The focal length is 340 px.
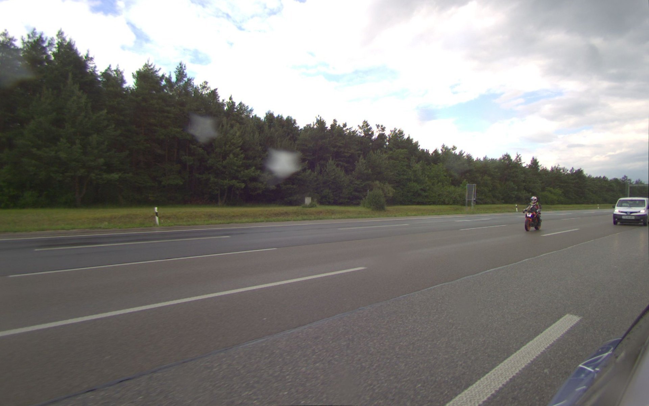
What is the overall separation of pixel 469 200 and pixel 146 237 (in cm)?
5193

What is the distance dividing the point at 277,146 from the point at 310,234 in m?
30.7

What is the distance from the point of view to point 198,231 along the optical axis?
14.9m

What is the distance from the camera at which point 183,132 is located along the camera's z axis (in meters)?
33.5

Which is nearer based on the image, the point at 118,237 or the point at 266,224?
the point at 118,237

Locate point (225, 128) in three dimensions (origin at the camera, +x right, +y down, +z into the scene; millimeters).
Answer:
(-9436, -6803, 33409)

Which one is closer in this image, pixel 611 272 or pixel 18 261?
pixel 611 272

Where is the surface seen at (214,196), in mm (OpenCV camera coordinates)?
(-11919, -334, 37750)

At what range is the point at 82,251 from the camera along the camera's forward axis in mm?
9234

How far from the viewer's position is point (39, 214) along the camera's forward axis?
20235 mm

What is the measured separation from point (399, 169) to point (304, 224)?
39.7 m

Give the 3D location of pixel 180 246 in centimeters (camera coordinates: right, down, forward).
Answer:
(-427, 140, 1025)

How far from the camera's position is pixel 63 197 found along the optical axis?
82.0 ft

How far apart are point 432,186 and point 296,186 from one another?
89.6ft

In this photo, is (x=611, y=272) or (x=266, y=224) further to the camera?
(x=266, y=224)

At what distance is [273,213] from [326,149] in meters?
23.0

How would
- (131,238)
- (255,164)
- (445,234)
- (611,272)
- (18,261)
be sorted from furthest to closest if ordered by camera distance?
(255,164)
(445,234)
(131,238)
(18,261)
(611,272)

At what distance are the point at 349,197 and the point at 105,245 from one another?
36.9m

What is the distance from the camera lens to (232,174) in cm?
3259

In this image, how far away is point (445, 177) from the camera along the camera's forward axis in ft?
195

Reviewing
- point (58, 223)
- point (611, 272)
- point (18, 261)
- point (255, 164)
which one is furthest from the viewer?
point (255, 164)

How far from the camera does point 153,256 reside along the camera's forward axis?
28.2ft

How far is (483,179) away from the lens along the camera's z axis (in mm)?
62188
